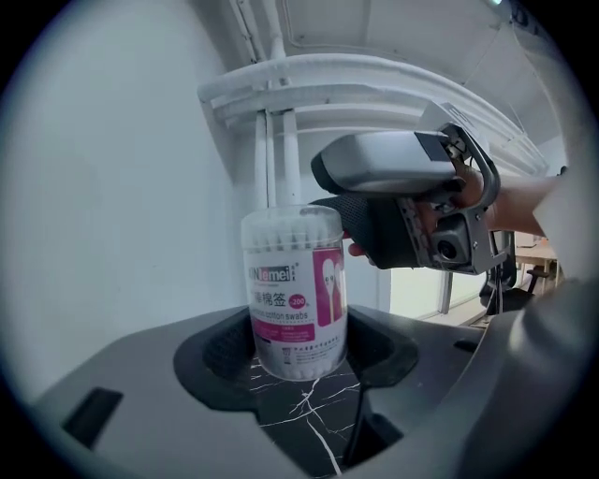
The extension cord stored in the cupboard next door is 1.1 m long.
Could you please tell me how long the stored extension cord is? The stored extension cord is 1.1 m long.
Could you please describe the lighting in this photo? Bright indoor lighting
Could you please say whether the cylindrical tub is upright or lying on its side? The cylindrical tub is standing upright.
what depth is the translucent lid at x=292, y=224 at 0.061 m
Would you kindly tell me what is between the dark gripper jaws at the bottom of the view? A clear tub of cotton swabs
What's the difference between how far the surface at x=221, y=155 is and how far the cotton swab container at x=294, y=290 is from the camera? 0.852 m
